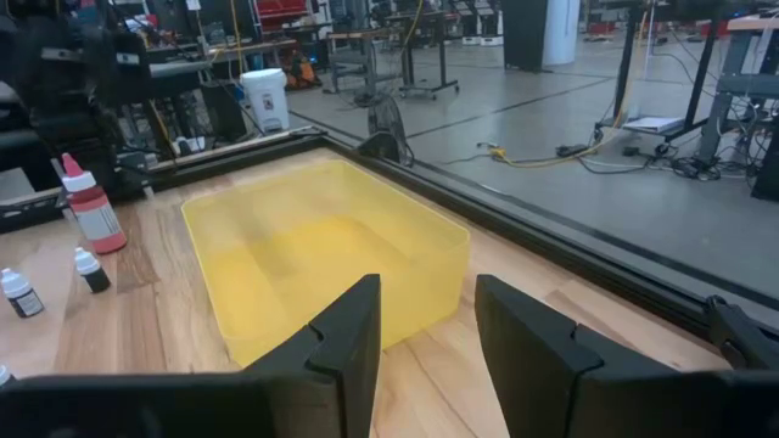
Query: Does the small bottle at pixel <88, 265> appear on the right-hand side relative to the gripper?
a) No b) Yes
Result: a) No
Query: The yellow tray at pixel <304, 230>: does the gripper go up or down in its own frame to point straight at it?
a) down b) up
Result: a) down
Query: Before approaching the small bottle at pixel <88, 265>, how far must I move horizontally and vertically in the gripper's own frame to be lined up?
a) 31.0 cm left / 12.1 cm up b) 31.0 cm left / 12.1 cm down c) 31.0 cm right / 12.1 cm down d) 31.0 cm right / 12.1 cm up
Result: b) 31.0 cm left / 12.1 cm down
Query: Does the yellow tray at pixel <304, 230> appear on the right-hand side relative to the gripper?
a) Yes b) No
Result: b) No
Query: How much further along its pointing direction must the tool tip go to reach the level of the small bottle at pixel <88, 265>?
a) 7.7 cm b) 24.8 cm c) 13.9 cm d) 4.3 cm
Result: b) 24.8 cm
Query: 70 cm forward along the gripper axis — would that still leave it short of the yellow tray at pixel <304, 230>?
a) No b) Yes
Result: a) No
